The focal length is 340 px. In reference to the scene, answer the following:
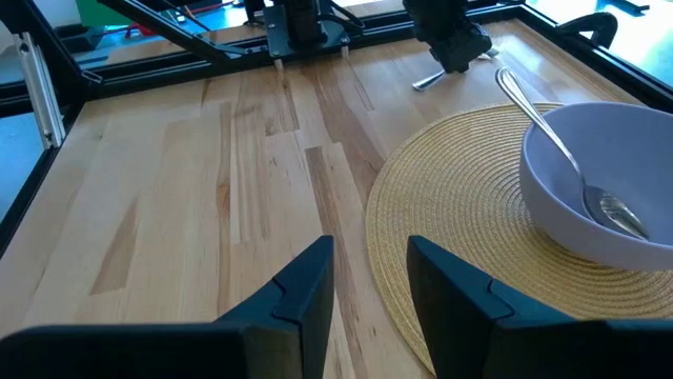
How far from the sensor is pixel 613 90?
1.375 ft

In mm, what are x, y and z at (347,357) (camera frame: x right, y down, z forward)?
(3, 117, 239)

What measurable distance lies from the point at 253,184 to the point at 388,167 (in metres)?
0.143

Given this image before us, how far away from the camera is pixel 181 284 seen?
11.40 inches

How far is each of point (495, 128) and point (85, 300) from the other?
43.5 cm

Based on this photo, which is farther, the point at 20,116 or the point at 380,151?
the point at 20,116

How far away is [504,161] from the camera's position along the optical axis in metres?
0.350

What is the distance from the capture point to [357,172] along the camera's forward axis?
361mm

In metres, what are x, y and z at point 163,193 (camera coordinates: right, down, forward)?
(-0.193, 0.003, 0.365)

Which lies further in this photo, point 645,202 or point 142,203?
point 142,203

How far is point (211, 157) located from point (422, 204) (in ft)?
0.804

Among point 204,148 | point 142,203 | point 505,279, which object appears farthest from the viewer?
point 204,148

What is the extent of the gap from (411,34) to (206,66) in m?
0.325

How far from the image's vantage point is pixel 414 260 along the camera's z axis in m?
0.098

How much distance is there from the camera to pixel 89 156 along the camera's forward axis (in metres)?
0.419

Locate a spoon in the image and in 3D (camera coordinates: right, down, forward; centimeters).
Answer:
[547, 133], at (16.5, -4.6, 27.4)

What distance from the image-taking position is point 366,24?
0.568m

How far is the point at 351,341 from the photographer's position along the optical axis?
24.6 centimetres
